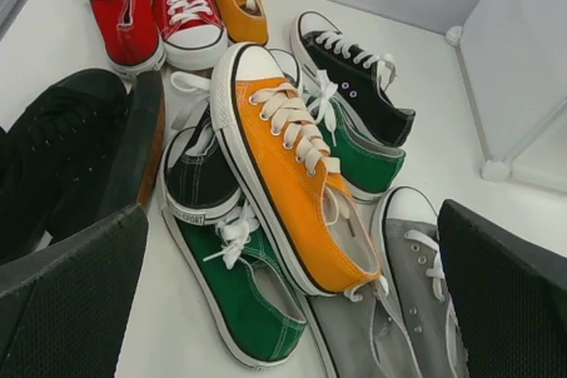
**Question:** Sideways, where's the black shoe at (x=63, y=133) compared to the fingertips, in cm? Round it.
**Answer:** left 21 centimetres

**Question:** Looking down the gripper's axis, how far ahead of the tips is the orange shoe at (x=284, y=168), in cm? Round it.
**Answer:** approximately 18 centimetres

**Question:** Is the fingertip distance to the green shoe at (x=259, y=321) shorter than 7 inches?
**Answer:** no

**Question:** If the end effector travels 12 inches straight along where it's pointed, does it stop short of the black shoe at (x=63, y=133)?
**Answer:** no

